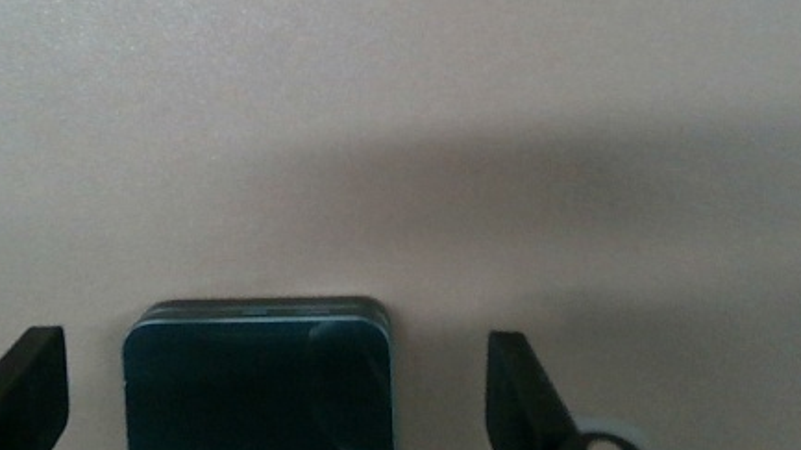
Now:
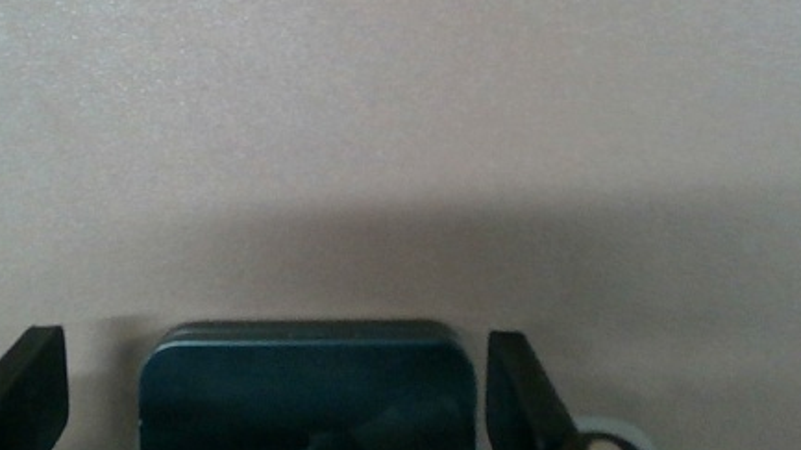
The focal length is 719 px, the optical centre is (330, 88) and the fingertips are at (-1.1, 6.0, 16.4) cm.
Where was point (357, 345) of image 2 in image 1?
[322, 321]
